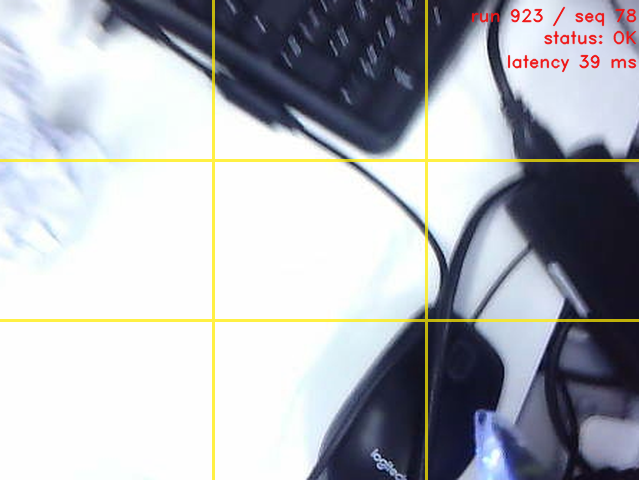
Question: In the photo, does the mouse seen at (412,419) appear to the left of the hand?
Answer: no

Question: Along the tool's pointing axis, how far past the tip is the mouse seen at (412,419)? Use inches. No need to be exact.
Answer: roughly 5 inches

